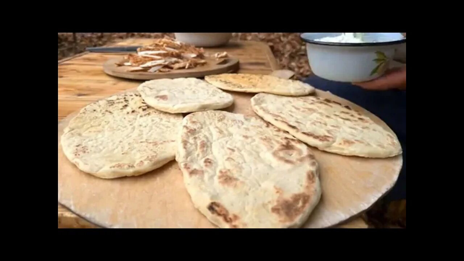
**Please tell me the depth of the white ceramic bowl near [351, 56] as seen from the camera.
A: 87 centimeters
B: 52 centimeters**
A

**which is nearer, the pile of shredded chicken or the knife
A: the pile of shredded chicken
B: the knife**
A

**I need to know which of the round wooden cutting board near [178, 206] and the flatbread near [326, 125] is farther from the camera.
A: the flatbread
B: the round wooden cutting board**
A

